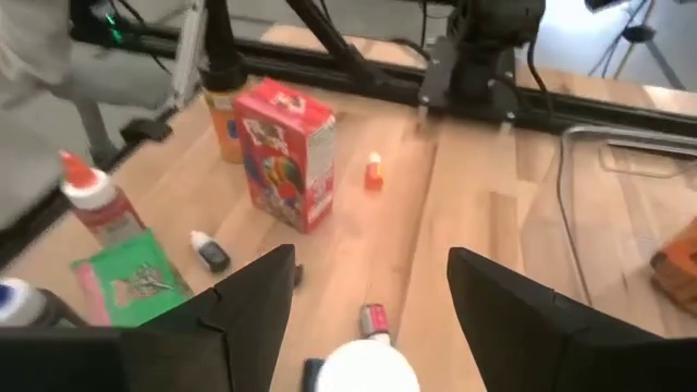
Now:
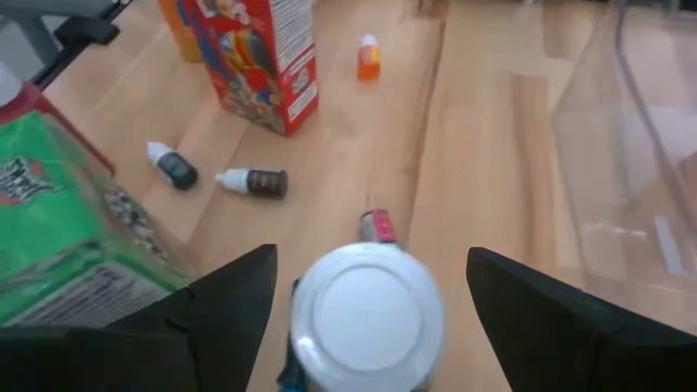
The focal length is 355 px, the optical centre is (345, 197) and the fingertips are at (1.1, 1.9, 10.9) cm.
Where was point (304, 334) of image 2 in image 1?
out of view
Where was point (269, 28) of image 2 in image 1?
[303, 160]
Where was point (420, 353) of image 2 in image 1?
out of view
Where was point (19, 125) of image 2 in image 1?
[138, 239]
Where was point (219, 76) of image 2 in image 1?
[255, 182]
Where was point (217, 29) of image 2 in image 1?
[262, 153]
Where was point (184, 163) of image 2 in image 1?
[221, 253]
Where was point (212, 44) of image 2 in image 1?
[256, 162]
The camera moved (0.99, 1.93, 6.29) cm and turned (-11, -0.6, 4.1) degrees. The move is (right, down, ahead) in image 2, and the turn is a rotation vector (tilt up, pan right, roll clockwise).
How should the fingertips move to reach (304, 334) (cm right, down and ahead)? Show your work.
In image 1: out of view, so can't triangulate
Depth: about 9.8 cm
Right of the camera = (x - centre x) * depth / focal length = (304 - 345) * 9.8 / 355 = -1.1 cm
Down from the camera = (y - centre y) * depth / focal length = (334 - 197) * 9.8 / 355 = 3.8 cm
Offset = (right, down, depth) - fingertips = (-1.1, 3.8, 9.8) - (1.1, 1.9, 10.9) = (-2.2, 1.9, -1.1) cm
Between the fingers? maybe
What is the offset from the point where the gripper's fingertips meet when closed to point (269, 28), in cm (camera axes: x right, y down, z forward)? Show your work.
In image 1: (303, 160)
Lens distortion: small
Without the rotation = (303, 160) rotated by (11, 0.6, -4.1) degrees = (300, 92)
Parallax in y = 92 - 28 = 64 px
Pixels from centre = 92 - 197 = -105 px
Depth = (focal length * move down - pixels from centre * move ahead) / parallax = (355 * 1.93 - (-105) * 6.29) / 64 = (685.15 - (-660.45)) / 64 = 1345.6 / 64 = 21.0 cm
Right of the camera = (x - centre x) * depth / focal length = (269 - 345) * 21.0 / 355 = -4.5 cm
Down from the camera = (y - centre y) * depth / focal length = (28 - 197) * 21.0 / 355 = -10.0 cm
Offset = (right, down, depth) - fingertips = (-4.5, -10.0, 21.0) - (1.1, 1.9, 10.9) = (-5.6, -11.9, 10.1) cm
Between the fingers? no
